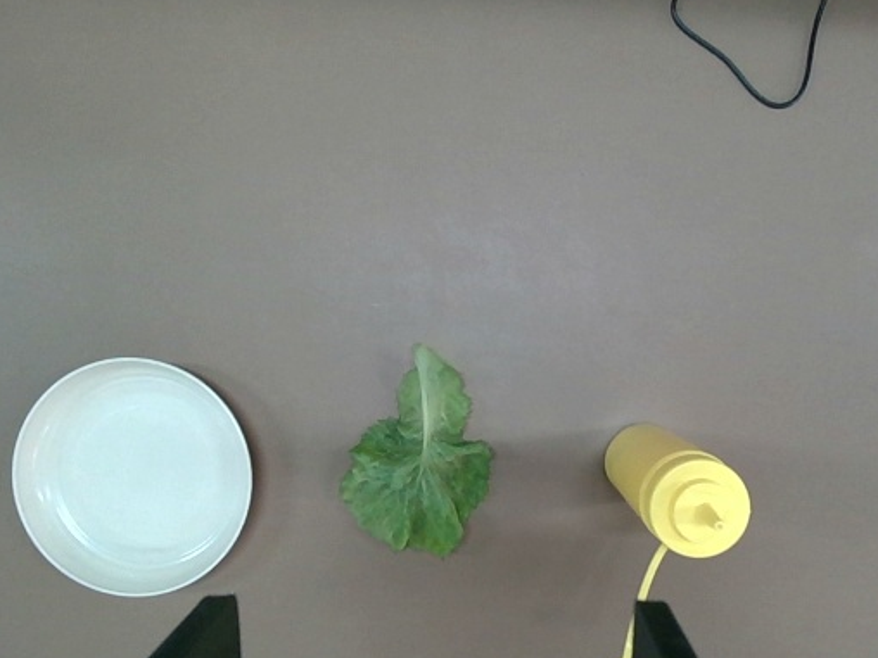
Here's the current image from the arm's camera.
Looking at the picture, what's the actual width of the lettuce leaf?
112 mm
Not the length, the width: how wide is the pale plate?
197 mm
